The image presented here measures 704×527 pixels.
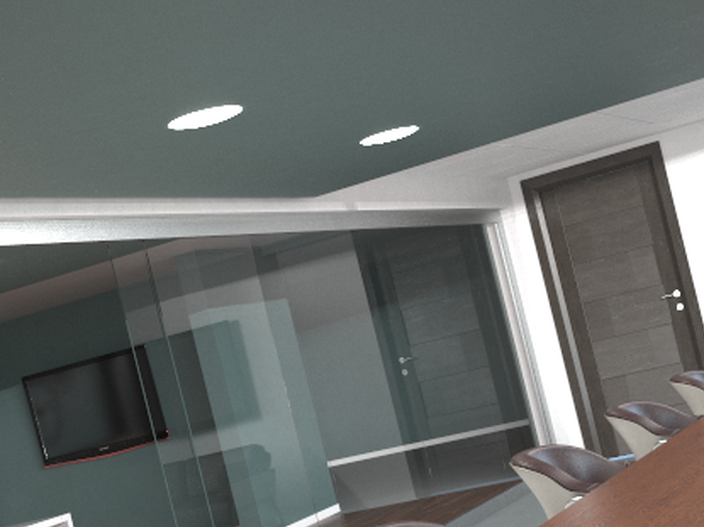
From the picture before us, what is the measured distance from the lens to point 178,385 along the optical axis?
650cm

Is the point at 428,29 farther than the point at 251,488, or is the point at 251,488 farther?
the point at 251,488

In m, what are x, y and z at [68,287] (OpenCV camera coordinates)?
(-2.16, 0.18, 11.42)

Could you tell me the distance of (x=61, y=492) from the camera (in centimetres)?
1289

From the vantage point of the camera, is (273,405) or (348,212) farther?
(348,212)

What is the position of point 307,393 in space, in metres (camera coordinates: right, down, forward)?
(-0.22, 0.66, 7.59)

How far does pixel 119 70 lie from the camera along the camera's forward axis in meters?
4.00

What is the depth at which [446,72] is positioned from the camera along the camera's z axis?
527cm

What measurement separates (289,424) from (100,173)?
2.21 metres

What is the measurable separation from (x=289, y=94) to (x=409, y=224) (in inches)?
178

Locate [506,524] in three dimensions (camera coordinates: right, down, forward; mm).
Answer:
(910, 1539, 8821)

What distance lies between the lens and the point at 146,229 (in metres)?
6.55

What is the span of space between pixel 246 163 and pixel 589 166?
5.21 m

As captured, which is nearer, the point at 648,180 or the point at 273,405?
the point at 273,405

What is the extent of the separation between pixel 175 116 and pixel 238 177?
1.70 m

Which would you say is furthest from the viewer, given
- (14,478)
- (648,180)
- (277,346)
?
(14,478)

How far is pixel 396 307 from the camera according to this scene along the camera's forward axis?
8.91 m

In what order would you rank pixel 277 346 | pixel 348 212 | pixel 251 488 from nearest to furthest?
pixel 251 488 < pixel 277 346 < pixel 348 212

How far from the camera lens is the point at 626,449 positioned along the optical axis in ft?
35.9

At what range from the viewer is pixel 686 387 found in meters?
6.24

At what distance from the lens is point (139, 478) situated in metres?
12.6

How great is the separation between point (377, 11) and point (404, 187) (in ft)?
17.0

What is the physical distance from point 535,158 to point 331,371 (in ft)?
10.0
